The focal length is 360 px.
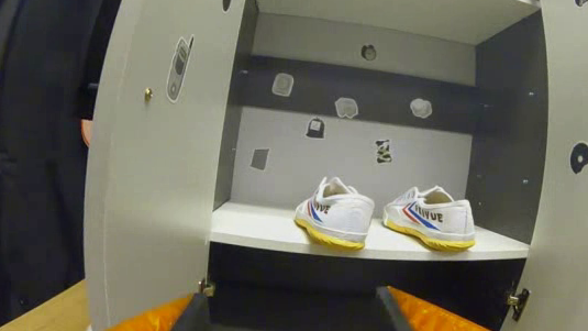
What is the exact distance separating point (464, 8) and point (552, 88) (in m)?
0.221

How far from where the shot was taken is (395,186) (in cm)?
68.7

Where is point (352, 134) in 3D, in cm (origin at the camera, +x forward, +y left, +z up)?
(68.0, -11.5, 6.8)

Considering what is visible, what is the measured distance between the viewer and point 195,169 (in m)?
0.314

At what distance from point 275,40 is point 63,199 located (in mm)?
765

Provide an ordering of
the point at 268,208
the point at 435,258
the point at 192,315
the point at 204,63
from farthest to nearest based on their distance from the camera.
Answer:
the point at 268,208
the point at 435,258
the point at 204,63
the point at 192,315

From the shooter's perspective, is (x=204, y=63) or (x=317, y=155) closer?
(x=204, y=63)

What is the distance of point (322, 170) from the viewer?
0.688 m

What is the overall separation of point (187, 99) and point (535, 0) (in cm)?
55.8

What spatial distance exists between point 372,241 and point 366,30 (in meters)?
0.472

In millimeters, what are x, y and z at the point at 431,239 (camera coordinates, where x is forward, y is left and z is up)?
(438, -183, -115)

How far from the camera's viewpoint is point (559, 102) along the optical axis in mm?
379

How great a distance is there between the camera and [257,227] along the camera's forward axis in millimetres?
487

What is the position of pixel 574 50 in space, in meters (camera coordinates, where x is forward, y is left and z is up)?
(0.334, -0.377, 0.164)

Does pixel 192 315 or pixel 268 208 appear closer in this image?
pixel 192 315

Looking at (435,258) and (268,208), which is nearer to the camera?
(435,258)

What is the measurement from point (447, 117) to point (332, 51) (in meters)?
0.282

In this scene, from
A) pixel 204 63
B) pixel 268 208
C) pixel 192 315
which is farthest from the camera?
pixel 268 208

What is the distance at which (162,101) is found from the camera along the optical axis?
210 mm

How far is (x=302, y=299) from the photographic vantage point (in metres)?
0.666

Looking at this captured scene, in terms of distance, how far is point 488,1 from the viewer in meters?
0.447

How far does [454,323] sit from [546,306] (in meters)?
0.397

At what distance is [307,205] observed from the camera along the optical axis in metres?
0.483
